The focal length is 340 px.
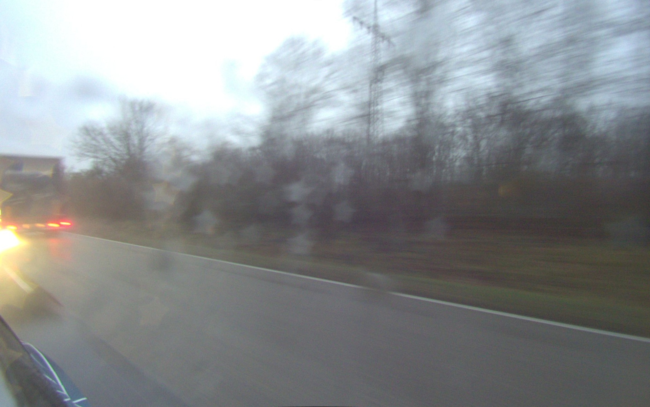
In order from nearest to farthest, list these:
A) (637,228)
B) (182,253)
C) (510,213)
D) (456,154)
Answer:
(637,228) < (510,213) < (456,154) < (182,253)

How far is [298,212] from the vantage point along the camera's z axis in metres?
13.2

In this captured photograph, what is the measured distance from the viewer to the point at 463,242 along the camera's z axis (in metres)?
8.44

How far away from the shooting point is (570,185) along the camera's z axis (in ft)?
24.6

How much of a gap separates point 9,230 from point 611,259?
67.8ft

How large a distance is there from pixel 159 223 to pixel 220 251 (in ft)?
36.6

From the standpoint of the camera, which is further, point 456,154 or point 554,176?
point 456,154

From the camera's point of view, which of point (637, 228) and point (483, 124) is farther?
point (483, 124)

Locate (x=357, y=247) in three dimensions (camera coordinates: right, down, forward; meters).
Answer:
(1.13, 1.31, 10.06)

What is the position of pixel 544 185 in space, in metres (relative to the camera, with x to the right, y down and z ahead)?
(5.20, -0.37, 7.81)

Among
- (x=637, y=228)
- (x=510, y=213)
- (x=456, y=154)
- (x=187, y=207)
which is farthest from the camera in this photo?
(x=187, y=207)

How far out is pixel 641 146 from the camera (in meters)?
7.02

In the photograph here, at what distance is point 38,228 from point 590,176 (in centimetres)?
2048

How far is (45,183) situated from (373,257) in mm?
15717

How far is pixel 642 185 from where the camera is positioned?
6872mm

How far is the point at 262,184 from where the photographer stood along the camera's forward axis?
14.6m

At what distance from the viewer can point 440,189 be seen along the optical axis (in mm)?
9572

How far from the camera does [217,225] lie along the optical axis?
16651 mm

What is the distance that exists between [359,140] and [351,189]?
1693 mm

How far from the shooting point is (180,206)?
1970 centimetres

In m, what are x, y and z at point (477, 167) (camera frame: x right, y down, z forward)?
(4.22, -0.91, 9.02)

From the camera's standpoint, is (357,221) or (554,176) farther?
(357,221)

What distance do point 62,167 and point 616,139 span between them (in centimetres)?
2063
